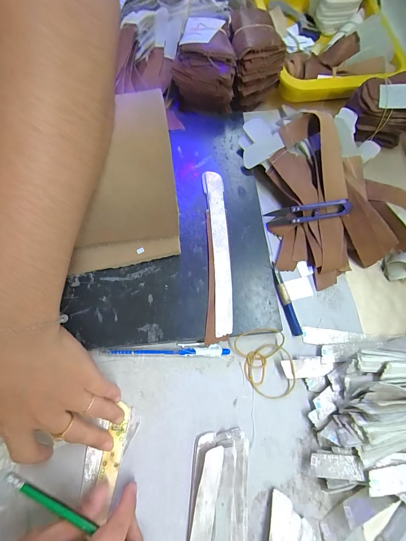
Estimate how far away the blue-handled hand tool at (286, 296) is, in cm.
31.0
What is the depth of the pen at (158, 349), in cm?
28.9
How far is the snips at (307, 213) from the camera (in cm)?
32.2
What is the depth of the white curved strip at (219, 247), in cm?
30.4
